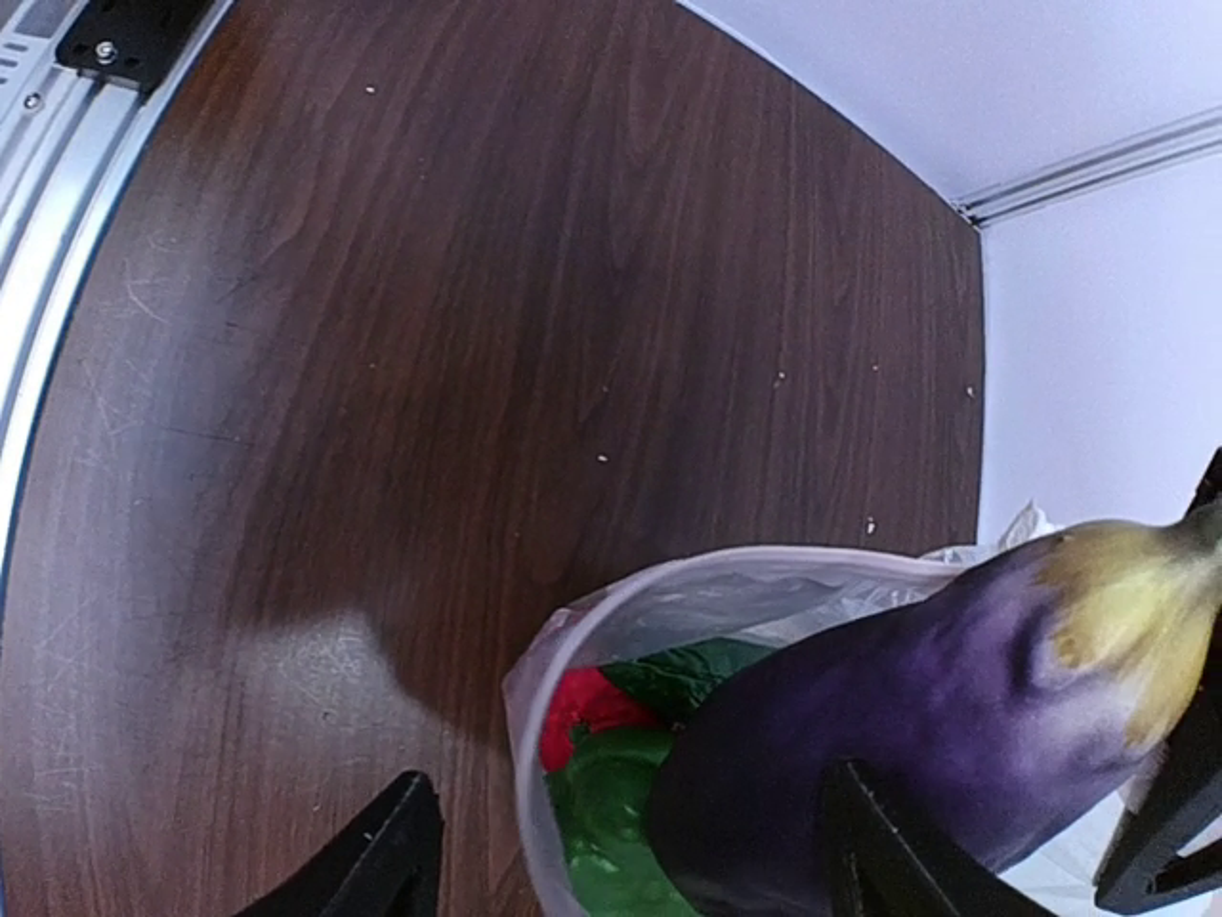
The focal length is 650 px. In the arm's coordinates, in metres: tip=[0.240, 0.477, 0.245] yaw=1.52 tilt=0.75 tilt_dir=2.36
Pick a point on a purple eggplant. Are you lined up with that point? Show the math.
Purple eggplant: pixel (917, 709)
Going straight down, the gripper lands at: (373, 622)
Offset right in the picture ≈ 0.038 m
Offset up in the picture ≈ 0.013 m (measured in the arm's xy plane; from this camera angle, the point appears below the landing spot)
Picture right, in the arm's axes = (cos(yaw), sin(yaw)) = (cos(1.52), sin(1.52)) = (0.051, 0.999)
Picture up, in the arm's axes = (-sin(yaw), cos(yaw)) = (-0.999, 0.051)
Move = offset right * picture right + offset up * picture up = 0.038 * (0.051, 0.999) + 0.013 * (-0.999, 0.051) = (-0.011, 0.039) m
Target = tip + move = (0.240, 0.477) + (-0.011, 0.039) = (0.229, 0.516) m
Length of the move = sqrt((-0.011)^2 + 0.039^2) = 0.041 m
Lined up (within 0.02 m)? 0.041 >= 0.02, so no
